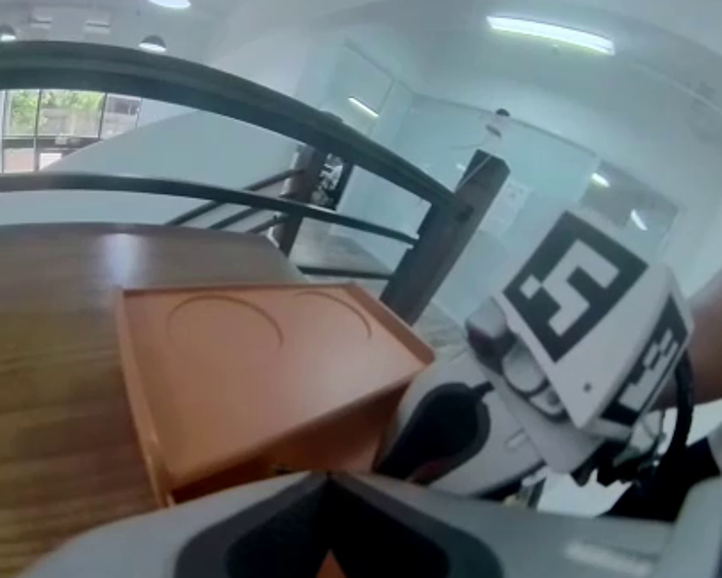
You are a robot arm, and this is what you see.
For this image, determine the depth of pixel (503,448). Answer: Approx. 123 mm
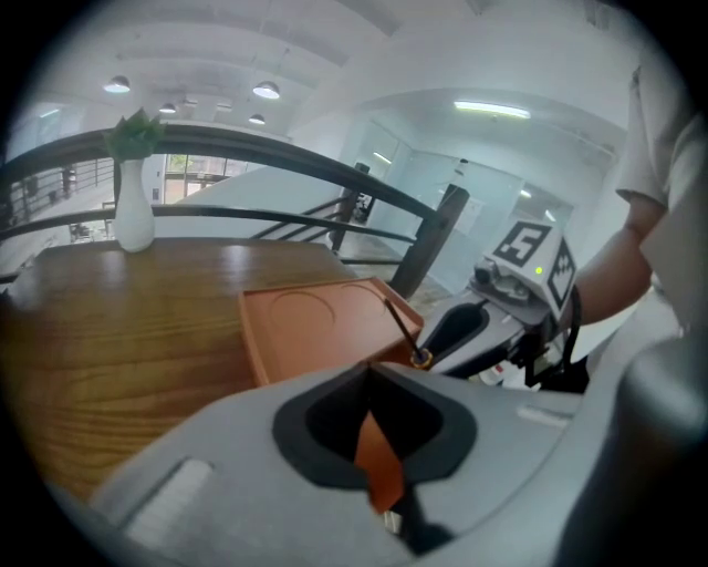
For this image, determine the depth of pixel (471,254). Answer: Approx. 2777 mm
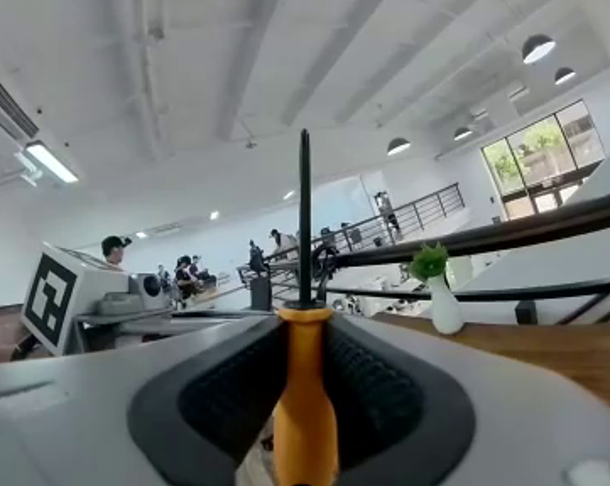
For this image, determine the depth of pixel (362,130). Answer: Approx. 5958 mm
